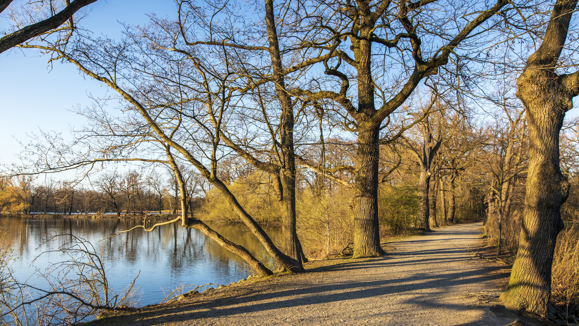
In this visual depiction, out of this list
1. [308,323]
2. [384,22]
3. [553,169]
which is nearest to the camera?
[308,323]

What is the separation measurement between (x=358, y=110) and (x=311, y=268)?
459 centimetres

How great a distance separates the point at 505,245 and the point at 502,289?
21.4 feet

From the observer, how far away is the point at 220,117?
7173 mm

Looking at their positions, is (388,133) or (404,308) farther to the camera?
(388,133)

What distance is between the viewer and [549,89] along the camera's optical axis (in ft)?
18.5

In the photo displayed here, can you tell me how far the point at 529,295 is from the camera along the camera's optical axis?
542cm

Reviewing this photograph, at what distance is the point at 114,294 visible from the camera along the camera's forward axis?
949 cm

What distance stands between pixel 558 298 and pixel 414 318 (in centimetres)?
352

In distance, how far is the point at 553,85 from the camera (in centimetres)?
566

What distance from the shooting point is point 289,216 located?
9.63m

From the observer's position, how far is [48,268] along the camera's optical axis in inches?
247

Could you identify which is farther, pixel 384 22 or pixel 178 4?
pixel 384 22

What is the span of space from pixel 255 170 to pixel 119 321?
5558 millimetres

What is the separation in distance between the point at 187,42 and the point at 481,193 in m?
30.8

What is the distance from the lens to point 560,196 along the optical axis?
5.48 meters

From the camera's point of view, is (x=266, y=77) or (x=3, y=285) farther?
(x=266, y=77)

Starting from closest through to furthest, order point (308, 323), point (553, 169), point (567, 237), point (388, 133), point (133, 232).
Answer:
point (308, 323) → point (553, 169) → point (567, 237) → point (388, 133) → point (133, 232)

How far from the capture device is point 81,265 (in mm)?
6212

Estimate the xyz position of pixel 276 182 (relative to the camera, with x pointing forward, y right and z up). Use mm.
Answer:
(9598, -359, -546)

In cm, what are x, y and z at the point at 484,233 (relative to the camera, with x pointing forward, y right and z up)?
(1599, 888, -322)

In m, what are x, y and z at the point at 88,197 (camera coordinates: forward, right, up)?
(8.28, -4.89, -0.84)

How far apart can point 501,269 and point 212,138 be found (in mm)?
7544
